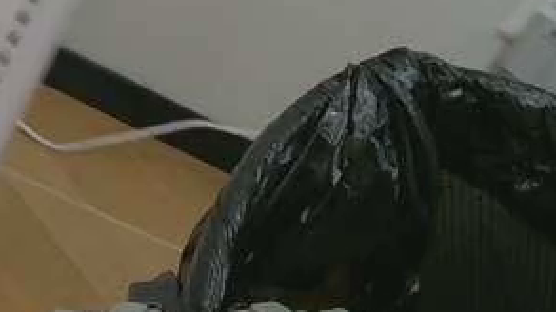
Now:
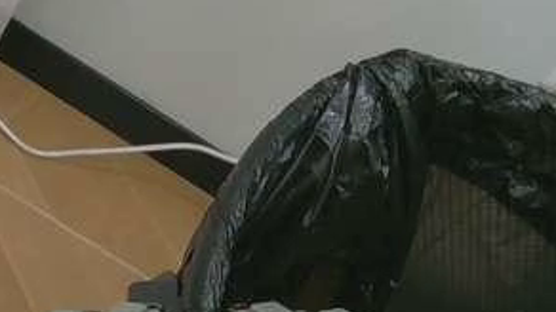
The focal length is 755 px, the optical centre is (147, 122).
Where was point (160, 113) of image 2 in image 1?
[161, 97]
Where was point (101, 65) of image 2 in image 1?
[99, 57]
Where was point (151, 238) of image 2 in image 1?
[177, 215]
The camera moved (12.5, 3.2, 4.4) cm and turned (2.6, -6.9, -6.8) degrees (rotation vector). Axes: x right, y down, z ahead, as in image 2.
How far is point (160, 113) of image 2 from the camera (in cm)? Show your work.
Match in image 1: (161, 97)
Lens distortion: small
With the camera's turn undone = (161, 97) rotated by (-2.6, 6.9, 6.8) degrees = (253, 138)
Shift in x = 253 − 160 = 93 px
Pixels from centre = 253 − 147 = 106 px
Depth = (focal length × move right − pixels from centre × move ahead) ÷ shift = (755 × 12.5 − 106 × 4.4) ÷ 93 = (9437.5 − 466.4) ÷ 93 = 8971.1 ÷ 93 = 96.5 cm
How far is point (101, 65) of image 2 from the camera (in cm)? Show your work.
Match in image 1: (99, 57)
Lens distortion: small
With the camera's turn undone = (99, 57) rotated by (-2.6, 6.9, 6.8) degrees = (196, 92)
Shift in x = 196 − 101 = 95 px
Pixels from centre = 196 − 147 = 49 px
Depth = (focal length × move right − pixels from centre × move ahead) ÷ shift = (755 × 12.5 − 49 × 4.4) ÷ 95 = (9437.5 − 215.6) ÷ 95 = 9221.9 ÷ 95 = 97.1 cm
